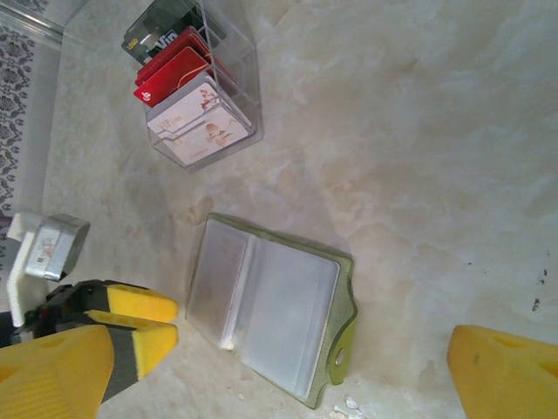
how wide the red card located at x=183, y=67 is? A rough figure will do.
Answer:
0.02 metres
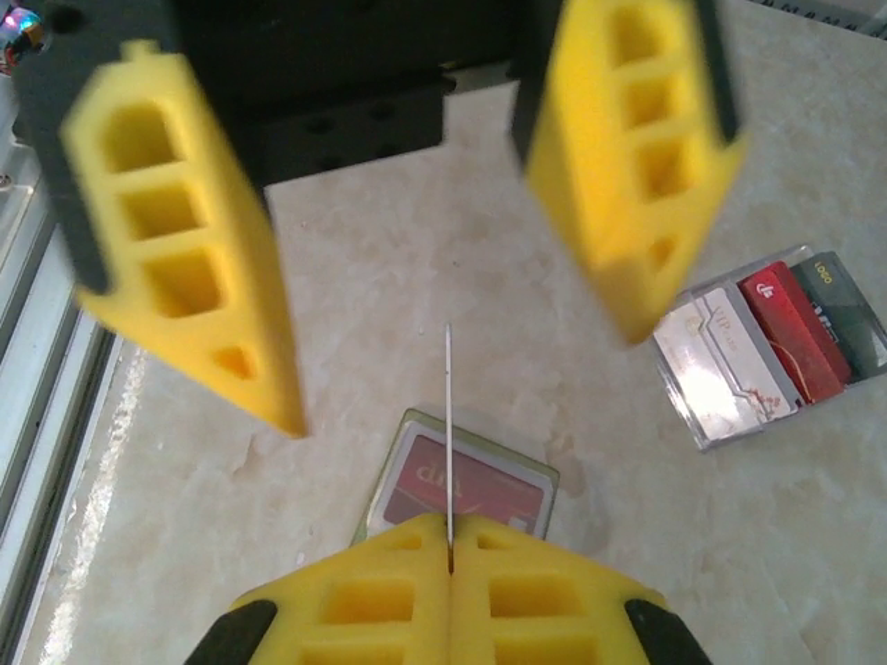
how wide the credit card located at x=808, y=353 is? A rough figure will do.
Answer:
0.03 metres
